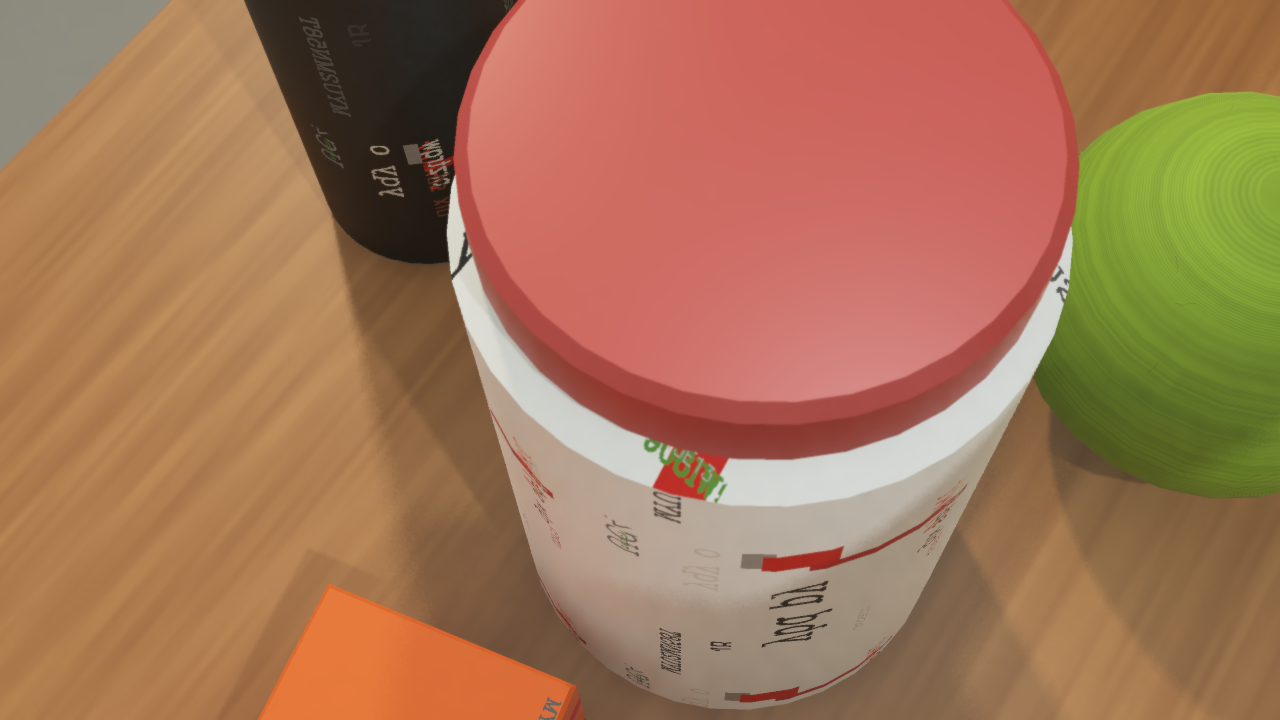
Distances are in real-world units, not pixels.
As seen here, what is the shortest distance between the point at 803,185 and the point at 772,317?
0.019m

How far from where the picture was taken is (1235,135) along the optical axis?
0.266m

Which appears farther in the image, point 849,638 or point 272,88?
point 272,88

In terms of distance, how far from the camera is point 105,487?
31.9cm

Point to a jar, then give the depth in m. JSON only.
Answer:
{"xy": [755, 311], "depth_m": 0.173}

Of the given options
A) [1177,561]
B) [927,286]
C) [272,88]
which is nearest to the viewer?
[927,286]

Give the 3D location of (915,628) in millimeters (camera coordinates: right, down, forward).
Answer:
(57, 55, 301)

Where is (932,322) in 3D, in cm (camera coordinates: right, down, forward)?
(3.4, -0.4, 17.1)

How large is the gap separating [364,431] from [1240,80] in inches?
8.97

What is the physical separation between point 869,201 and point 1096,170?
11.6 centimetres

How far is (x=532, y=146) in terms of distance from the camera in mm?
184

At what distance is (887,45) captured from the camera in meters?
0.189

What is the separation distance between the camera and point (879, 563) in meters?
0.218

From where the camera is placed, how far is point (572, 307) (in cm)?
17.4

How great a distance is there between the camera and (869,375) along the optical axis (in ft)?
0.553

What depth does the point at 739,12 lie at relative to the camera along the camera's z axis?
19.2cm

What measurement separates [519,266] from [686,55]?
0.037m

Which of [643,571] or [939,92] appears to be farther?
[643,571]
